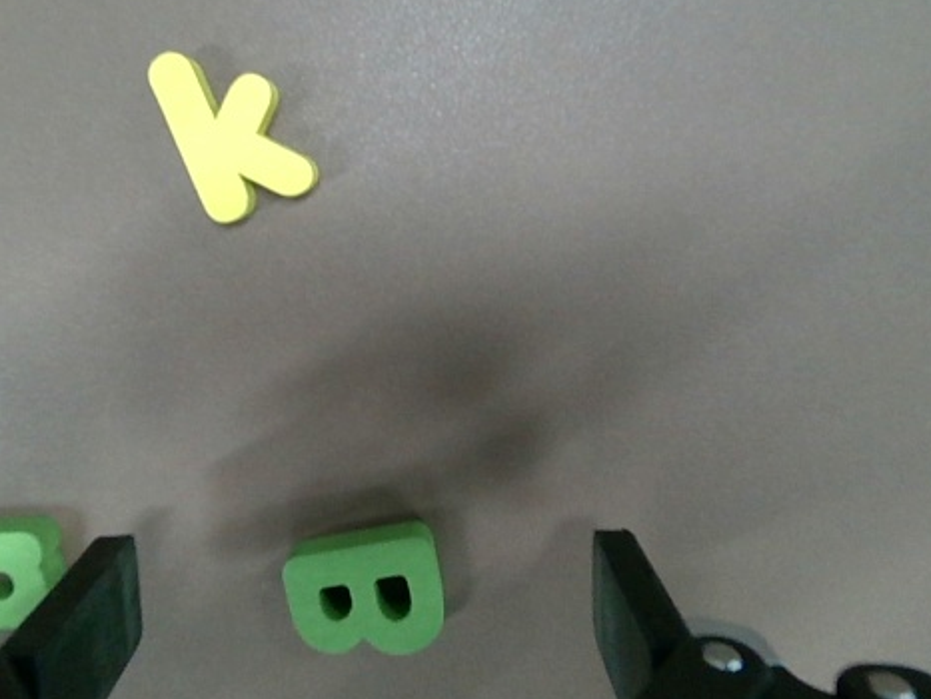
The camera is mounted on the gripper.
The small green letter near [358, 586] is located 0.010 metres from the end effector's fingertips.
